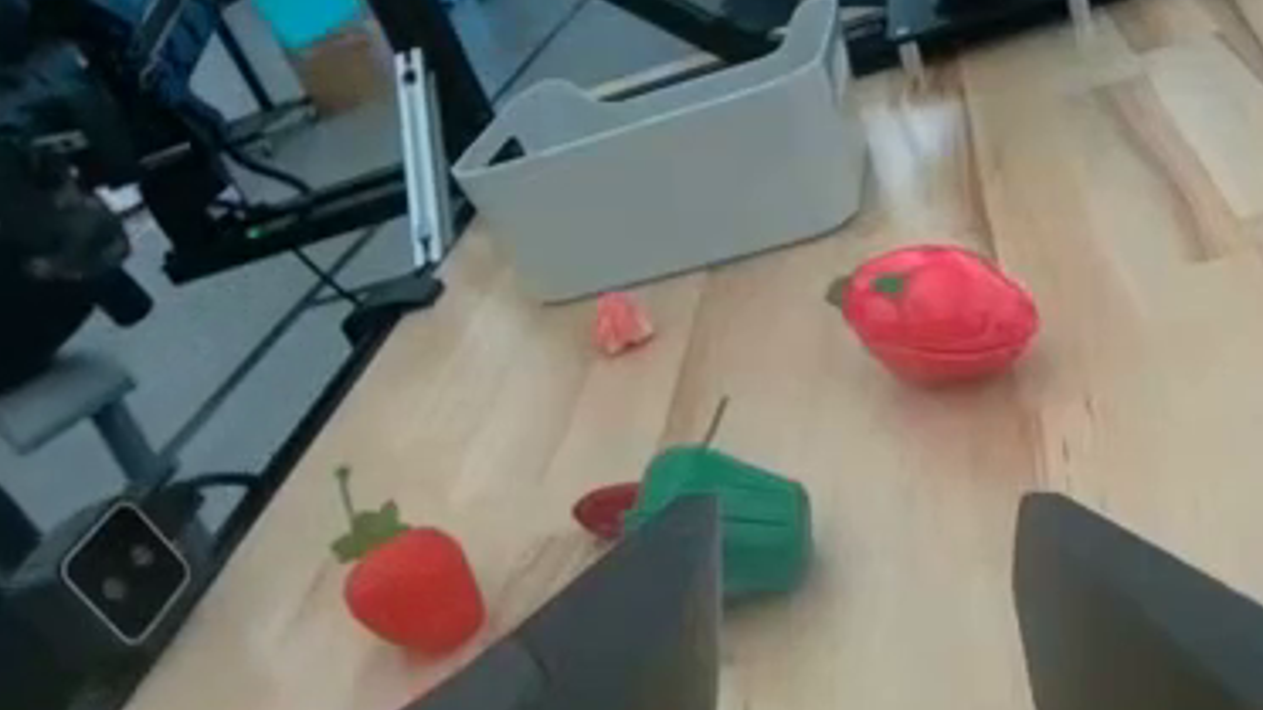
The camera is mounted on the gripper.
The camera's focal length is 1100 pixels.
Would taping a card over the right half of the image leave the red fruit near (942, 317) mostly uncovered?
=> no
Taking the top-left corner as the origin, which would have the minimum y pixel coordinate, the red strawberry near (415, 599) or the red fruit near (942, 317)?
=> the red fruit
Turn the image a quarter turn counterclockwise. Which of the red fruit near (942, 317) or the red strawberry near (415, 599) would then be further left?
=> the red fruit
If a visual-servo error is the red strawberry near (415, 599)'s pixel position minus the red fruit near (942, 317)'s, does the x part of that error point right or left?
=> left
